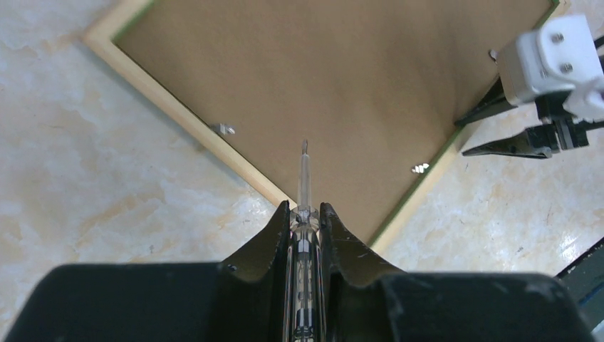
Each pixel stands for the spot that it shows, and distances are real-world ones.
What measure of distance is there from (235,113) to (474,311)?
28.0cm

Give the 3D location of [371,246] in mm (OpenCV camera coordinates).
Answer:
(72, 84, 343)

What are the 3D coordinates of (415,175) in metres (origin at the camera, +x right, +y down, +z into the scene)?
(0.124, 0.005, 0.351)

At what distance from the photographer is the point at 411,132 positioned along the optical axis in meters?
0.343

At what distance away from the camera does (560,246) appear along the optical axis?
455 mm

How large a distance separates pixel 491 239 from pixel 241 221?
0.332 meters

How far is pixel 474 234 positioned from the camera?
0.400 metres

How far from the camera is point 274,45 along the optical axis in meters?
0.294

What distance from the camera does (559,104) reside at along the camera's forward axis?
193mm

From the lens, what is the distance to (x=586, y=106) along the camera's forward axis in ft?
0.599

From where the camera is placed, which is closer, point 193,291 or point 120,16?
point 193,291

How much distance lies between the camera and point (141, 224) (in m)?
0.275

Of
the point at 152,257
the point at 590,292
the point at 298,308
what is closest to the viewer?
the point at 298,308

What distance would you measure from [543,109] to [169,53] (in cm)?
28.9

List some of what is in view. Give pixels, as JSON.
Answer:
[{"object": "small screwdriver", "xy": [303, 174]}]

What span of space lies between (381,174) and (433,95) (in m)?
0.109

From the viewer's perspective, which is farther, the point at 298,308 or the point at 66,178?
the point at 66,178

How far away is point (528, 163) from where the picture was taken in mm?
419
